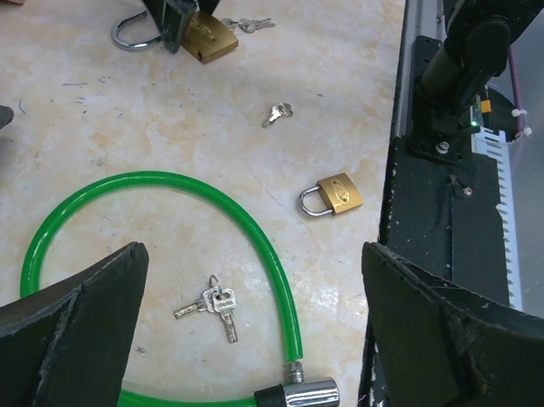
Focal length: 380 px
Query: Tell me which of the spot at pixel (182, 343) and the spot at pixel (387, 125) sits nearer to the lens.
Result: the spot at pixel (182, 343)
Query: Depth to the spot at pixel (406, 292), please.
Result: roughly 107 mm
Query: How far from the spot at pixel (406, 292) is the spot at pixel (182, 343)?
Result: roughly 216 mm
Query: How far is the spot at pixel (448, 219) to the spot at pixel (326, 296)?
Result: roughly 151 mm
Query: From the viewpoint of this shot, is the spot at pixel (326, 296) under 400 mm away?
Result: yes
Query: How far away from the viewer does the spot at pixel (448, 227) sit?
Result: roughly 367 mm
Query: Tell me how far into the scene the spot at pixel (448, 219) sits, measured from the camera.
Result: roughly 372 mm
Query: Checking: how far is the spot at pixel (387, 125) from the spot at pixel (448, 227)?
Result: roughly 129 mm
